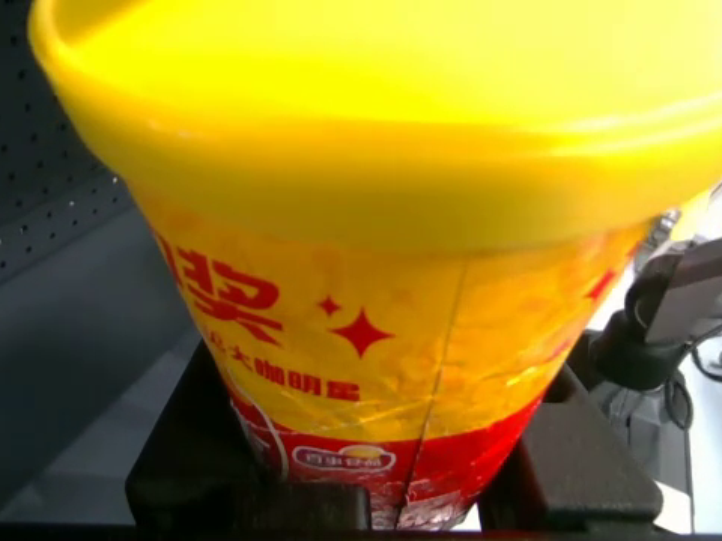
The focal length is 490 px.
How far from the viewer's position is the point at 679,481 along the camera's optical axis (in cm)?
38.6

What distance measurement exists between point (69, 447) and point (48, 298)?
130 millimetres

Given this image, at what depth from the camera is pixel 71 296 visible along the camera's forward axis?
1.230 feet

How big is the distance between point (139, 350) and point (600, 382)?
0.390m

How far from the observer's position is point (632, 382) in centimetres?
43.5

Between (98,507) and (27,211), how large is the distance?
8.95 inches

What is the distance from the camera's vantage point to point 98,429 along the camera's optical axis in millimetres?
309

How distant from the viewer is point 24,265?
14.73 inches

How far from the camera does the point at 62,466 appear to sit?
0.285m

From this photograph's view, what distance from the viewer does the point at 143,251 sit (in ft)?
1.431

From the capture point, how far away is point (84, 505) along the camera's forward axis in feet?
0.899

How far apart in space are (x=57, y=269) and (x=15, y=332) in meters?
0.070

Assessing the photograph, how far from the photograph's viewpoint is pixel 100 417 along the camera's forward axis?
315mm

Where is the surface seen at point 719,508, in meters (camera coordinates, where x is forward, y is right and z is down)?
(0.652, 0.449, 0.300)

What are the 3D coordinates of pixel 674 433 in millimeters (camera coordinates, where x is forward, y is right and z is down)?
(418, 253, 132)

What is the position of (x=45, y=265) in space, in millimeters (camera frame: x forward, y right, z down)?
(389, -259, -4)
